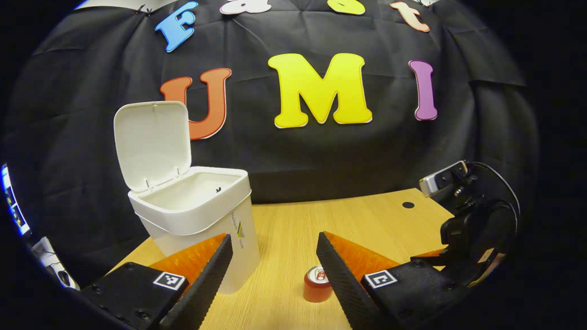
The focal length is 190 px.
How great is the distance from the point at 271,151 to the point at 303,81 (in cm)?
28.7

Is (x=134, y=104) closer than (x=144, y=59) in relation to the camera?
Yes

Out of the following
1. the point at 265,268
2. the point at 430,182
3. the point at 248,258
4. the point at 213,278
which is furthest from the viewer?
the point at 265,268

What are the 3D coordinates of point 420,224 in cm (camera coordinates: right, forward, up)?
(44.3, 48.1, -23.0)

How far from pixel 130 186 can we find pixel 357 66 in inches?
29.43

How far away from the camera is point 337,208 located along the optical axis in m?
0.653

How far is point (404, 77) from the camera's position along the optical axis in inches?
20.68

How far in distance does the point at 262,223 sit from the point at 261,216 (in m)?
0.044

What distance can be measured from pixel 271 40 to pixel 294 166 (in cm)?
53.1

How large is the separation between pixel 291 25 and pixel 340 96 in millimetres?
376

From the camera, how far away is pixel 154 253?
1.158 feet

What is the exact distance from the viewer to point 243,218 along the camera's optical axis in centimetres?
31.8

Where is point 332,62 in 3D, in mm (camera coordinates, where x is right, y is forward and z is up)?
(143, 521, 395)

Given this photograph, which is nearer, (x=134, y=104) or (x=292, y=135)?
(x=134, y=104)

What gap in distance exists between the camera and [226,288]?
0.269m

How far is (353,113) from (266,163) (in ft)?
1.157

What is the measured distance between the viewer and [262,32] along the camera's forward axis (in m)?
0.498

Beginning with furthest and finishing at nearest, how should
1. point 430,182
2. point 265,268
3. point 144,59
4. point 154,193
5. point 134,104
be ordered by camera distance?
point 144,59 > point 265,268 > point 154,193 > point 134,104 > point 430,182

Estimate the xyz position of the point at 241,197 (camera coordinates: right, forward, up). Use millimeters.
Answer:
(-91, 310, -67)

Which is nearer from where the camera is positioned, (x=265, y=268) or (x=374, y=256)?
(x=374, y=256)

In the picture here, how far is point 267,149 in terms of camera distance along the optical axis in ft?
1.958

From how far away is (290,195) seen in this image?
2.255 ft

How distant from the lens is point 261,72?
1.750ft
